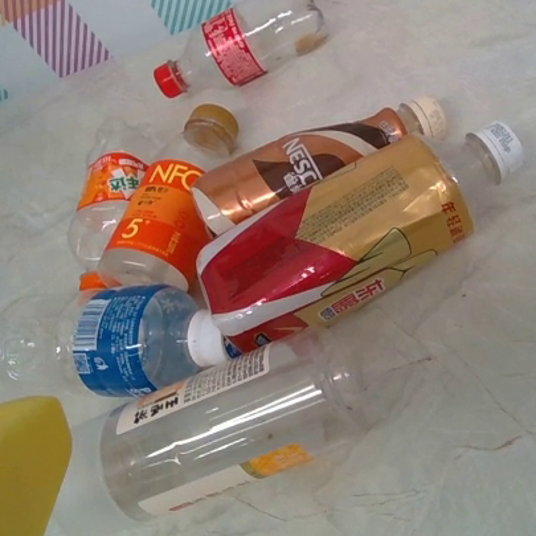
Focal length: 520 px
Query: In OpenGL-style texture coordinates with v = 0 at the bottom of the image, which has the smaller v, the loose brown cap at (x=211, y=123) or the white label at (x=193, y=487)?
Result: The white label
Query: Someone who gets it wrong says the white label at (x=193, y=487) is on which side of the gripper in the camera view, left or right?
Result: Right
